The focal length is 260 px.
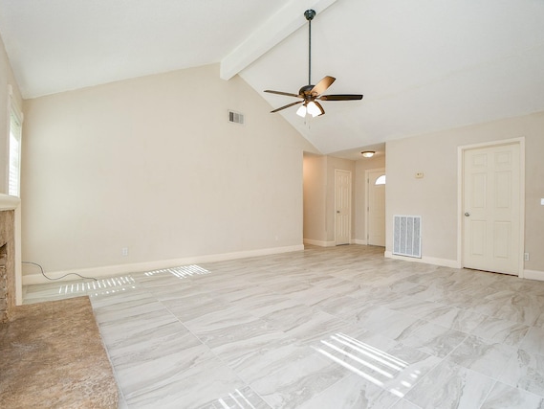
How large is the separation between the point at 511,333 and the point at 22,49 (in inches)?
207

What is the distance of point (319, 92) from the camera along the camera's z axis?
3553 mm

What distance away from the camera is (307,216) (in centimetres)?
798

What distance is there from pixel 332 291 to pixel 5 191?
3.80 metres

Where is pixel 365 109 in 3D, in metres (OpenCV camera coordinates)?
(1.88, -1.91, 5.31)

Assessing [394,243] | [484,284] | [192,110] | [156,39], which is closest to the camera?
[156,39]

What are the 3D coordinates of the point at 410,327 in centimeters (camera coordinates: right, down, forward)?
(131, 116, 251)

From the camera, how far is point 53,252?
3736 mm

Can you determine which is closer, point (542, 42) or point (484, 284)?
point (542, 42)

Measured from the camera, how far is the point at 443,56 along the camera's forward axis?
3.87m

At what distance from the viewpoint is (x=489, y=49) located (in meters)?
3.59

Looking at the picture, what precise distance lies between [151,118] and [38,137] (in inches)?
63.2

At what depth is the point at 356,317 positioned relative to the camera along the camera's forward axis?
8.85 feet

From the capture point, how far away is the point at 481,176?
4.88 m

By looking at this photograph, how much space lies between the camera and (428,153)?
17.7ft

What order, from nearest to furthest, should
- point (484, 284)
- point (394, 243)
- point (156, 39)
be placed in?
point (156, 39)
point (484, 284)
point (394, 243)

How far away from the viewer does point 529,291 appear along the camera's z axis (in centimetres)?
364

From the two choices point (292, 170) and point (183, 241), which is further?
point (292, 170)

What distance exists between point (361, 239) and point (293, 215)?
8.66 feet

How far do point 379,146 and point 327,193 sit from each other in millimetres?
1861

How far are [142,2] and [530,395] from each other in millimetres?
4305

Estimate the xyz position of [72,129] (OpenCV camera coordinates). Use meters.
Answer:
(-3.01, -1.12, 3.84)
